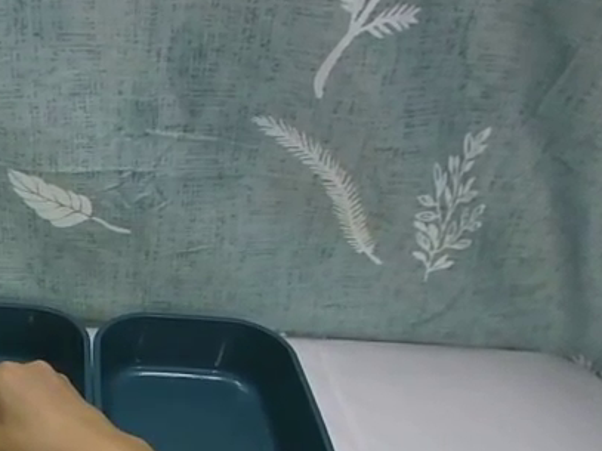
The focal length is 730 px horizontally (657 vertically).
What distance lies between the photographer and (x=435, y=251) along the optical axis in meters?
0.684

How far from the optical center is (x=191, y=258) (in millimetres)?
628

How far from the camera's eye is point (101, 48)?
20.49 inches

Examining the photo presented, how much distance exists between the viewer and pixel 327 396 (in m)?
0.678

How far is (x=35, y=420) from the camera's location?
0.394 metres

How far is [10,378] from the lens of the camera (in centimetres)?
41.7

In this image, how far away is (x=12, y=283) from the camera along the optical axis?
1.998 ft
